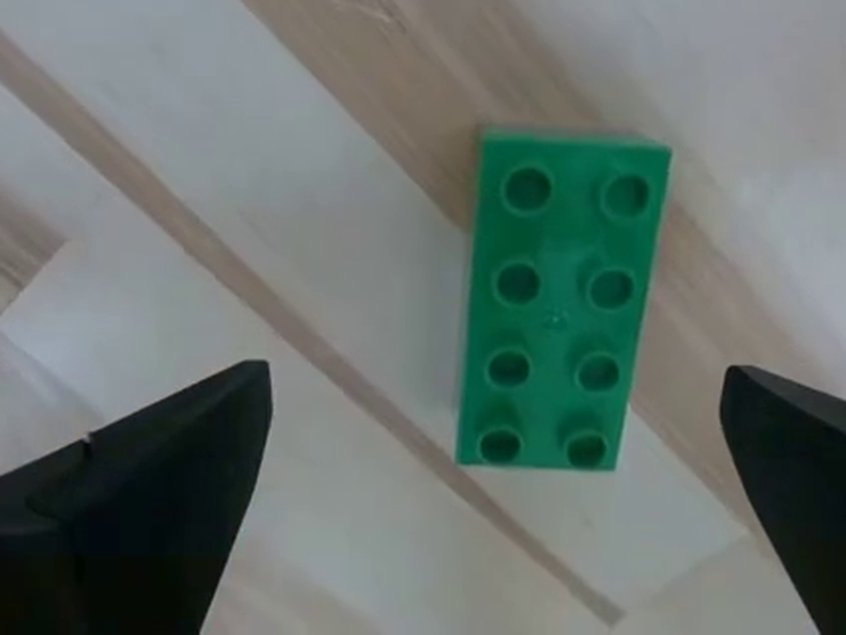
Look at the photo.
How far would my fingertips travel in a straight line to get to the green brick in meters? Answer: 0.018
